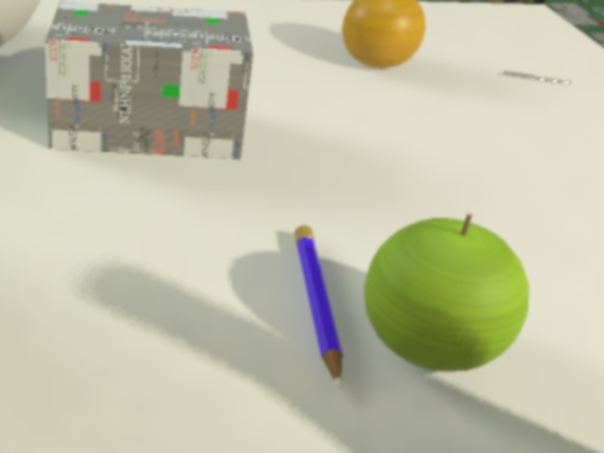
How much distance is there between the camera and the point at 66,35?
1.552 ft

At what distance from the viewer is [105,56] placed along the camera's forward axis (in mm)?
474

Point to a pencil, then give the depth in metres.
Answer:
(320,303), 0.398 metres

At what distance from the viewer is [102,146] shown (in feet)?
1.663

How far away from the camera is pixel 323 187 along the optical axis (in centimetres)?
51.1

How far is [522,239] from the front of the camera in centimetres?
49.3

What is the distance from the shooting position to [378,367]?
0.382 metres

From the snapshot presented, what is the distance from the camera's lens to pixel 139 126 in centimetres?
50.3

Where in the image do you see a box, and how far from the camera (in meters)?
(148, 79), 0.486 meters
